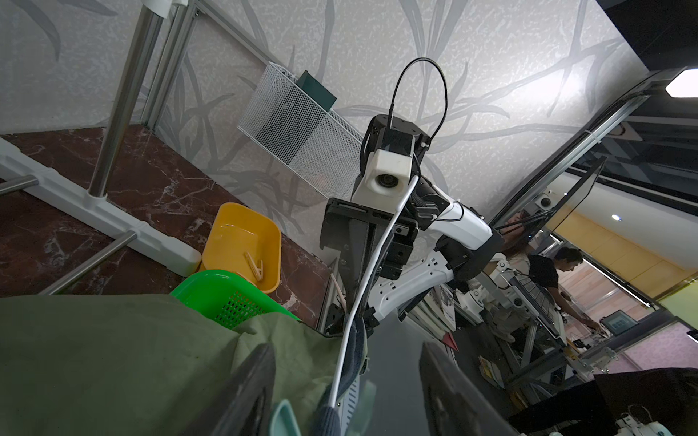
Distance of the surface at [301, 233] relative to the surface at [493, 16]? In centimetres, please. Around 78.7 centimetres.
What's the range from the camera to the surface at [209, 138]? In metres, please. That's 0.782 metres.
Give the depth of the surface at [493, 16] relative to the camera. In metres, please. The depth is 0.602 metres.
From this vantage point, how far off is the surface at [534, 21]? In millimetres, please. Roughly 597 millimetres.
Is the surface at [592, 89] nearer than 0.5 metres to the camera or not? No
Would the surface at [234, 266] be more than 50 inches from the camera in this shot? No
